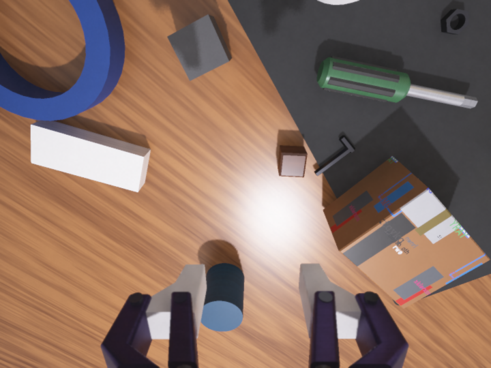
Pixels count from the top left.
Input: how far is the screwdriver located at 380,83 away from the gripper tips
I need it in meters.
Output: 0.148
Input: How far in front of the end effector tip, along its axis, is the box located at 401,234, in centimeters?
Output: 7.3
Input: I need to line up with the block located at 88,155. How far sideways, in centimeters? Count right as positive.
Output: -12.1
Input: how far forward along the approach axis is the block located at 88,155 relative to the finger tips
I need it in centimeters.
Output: 11.6
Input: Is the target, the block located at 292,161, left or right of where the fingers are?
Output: right
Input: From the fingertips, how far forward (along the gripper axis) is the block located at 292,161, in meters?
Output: 0.112
